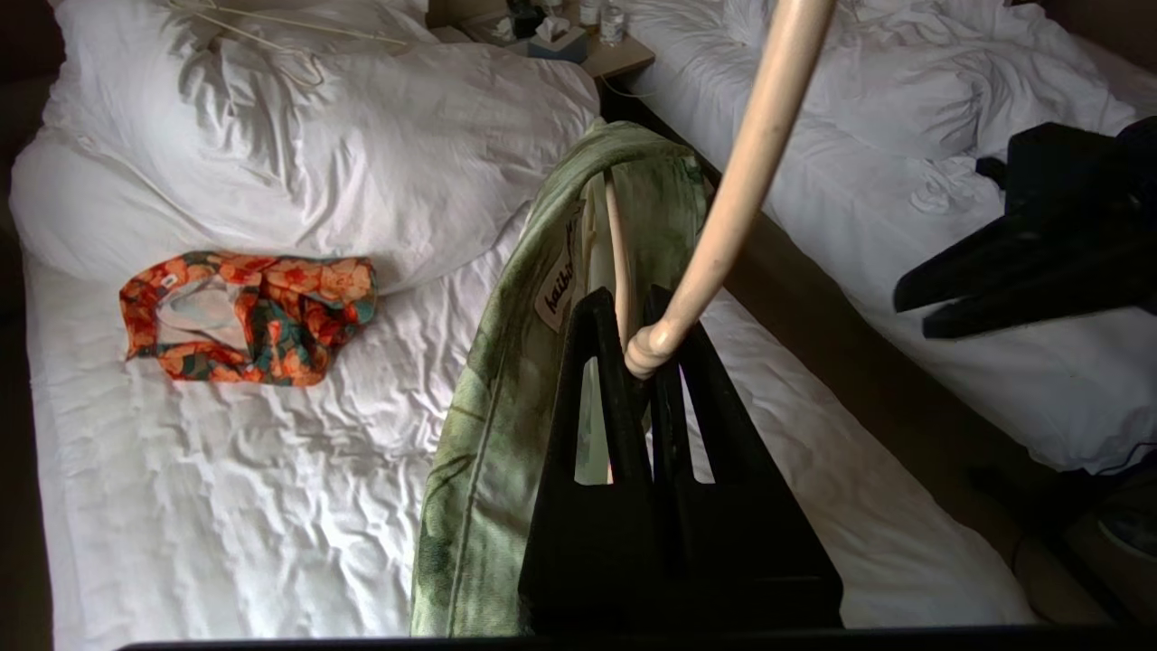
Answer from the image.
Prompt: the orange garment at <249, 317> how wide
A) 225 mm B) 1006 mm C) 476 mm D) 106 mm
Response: A

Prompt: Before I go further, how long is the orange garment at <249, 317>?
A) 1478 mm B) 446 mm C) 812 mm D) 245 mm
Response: B

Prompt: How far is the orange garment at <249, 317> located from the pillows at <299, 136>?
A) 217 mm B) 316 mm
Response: B

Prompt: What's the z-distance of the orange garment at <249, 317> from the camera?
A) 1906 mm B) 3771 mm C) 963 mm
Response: C

